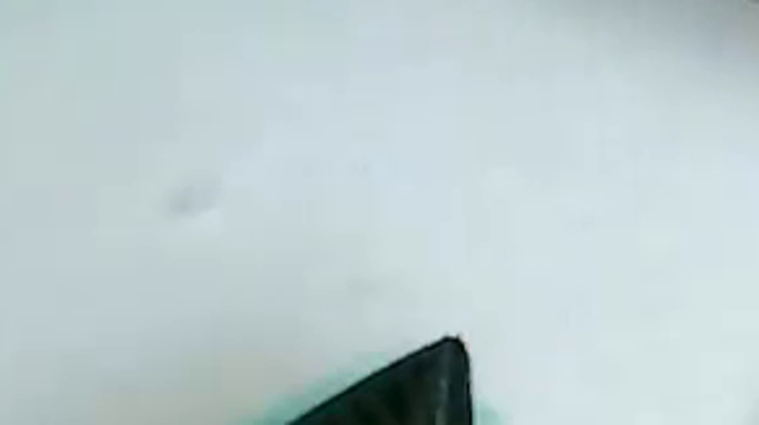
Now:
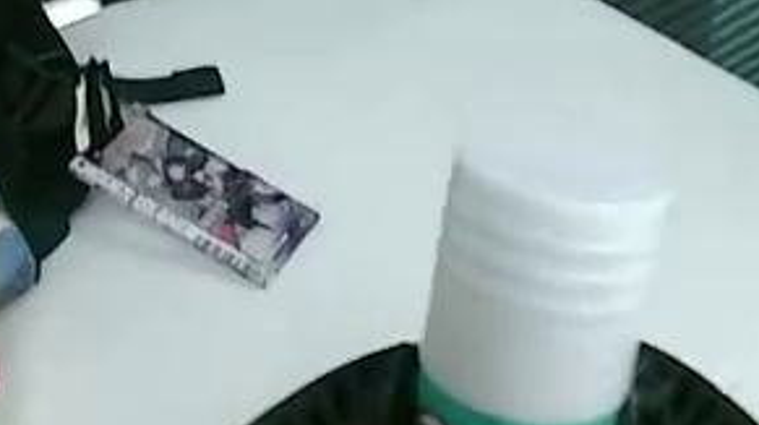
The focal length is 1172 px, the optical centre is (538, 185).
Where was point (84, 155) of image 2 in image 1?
out of view
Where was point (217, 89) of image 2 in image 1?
out of view
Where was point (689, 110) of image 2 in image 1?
out of view
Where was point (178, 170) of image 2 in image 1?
out of view
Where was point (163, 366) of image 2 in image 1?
out of view
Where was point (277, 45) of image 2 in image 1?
out of view
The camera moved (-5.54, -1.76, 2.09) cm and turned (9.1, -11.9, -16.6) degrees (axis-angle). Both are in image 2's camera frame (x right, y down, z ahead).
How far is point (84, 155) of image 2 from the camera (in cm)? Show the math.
In image 1: out of view, so can't triangulate
Depth ≈ 51.8 cm
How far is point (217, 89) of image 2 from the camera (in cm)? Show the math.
In image 1: out of view, so can't triangulate
Depth ≈ 62.2 cm
